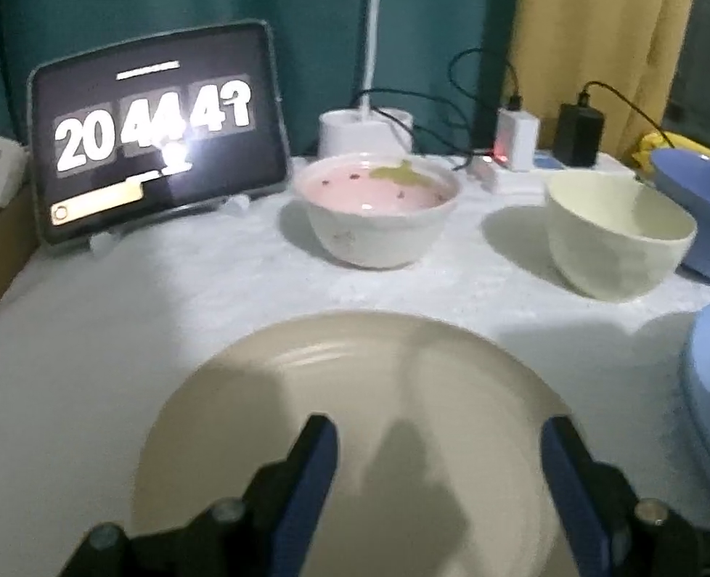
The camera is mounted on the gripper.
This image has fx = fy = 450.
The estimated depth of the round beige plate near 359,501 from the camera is 0.174 meters.
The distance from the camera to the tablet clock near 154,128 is 0.363 meters.
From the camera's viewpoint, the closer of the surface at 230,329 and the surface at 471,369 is the surface at 471,369.
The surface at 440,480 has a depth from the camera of 0.180 meters.
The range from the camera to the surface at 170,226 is 0.379 meters.
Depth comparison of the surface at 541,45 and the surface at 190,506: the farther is the surface at 541,45.
